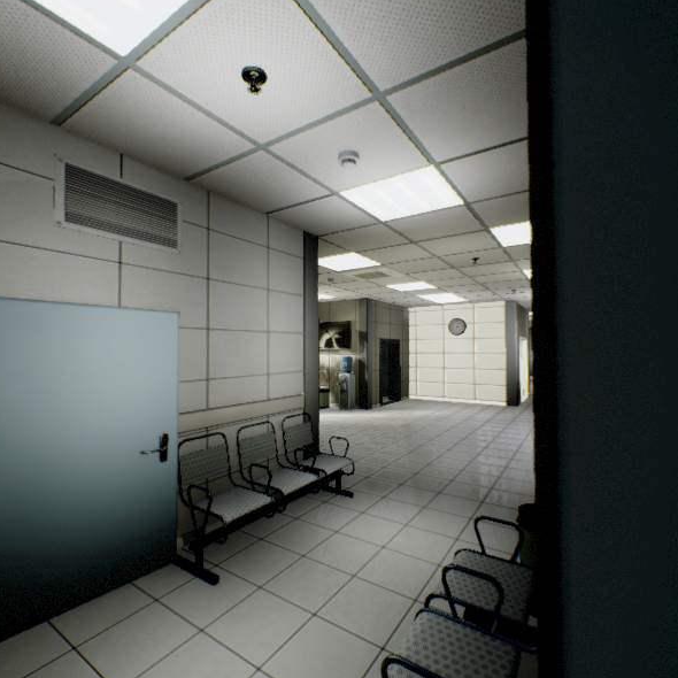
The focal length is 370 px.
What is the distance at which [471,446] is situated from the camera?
6665mm

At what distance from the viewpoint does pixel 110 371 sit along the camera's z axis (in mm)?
2636

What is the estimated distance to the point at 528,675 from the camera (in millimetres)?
1977

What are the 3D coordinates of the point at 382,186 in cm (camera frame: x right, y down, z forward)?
(41, -145, 349)

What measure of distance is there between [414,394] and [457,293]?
4546 mm

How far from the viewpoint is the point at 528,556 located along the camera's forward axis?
2443mm

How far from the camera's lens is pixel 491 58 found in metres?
1.96

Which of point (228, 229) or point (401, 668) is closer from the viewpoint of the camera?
point (401, 668)

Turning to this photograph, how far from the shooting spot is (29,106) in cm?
232

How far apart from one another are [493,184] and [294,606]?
383 cm

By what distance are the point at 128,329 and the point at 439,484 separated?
4.04 metres

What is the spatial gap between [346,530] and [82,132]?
12.9ft

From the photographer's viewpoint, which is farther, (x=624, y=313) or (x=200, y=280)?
(x=200, y=280)

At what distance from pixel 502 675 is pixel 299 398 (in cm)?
339

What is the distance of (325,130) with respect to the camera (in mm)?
2591

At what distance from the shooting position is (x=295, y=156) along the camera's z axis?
2.94 m

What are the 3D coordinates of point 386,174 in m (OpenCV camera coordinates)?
(0.42, -1.45, 3.24)

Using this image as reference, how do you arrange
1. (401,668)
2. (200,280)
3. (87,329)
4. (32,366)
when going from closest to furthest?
(401,668)
(32,366)
(87,329)
(200,280)

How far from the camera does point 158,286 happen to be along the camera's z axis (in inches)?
123

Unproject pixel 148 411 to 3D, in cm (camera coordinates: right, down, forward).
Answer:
(-147, 56, 284)

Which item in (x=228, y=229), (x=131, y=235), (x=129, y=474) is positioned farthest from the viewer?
(x=228, y=229)

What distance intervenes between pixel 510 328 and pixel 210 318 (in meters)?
10.3

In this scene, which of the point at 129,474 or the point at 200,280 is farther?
the point at 200,280
